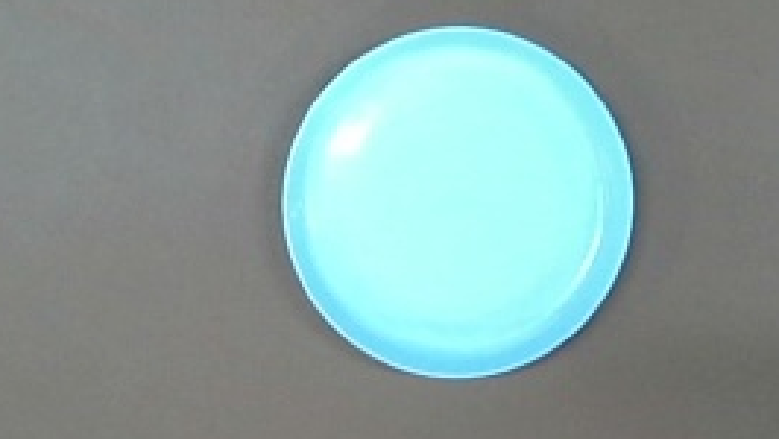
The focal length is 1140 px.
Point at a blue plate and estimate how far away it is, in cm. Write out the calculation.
Location: (464, 203)
Opposite edges: (282, 203), (634, 203)
Span in the image = 634 - 282 = 352 px
Actual span ~ 18.8 cm
Distance from the camera = focal length * actual span / span in the image = 1140 * 18.8 / 352 = 60.9 cm
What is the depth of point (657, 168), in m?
0.616
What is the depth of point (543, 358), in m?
0.630
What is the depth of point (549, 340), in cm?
61.6
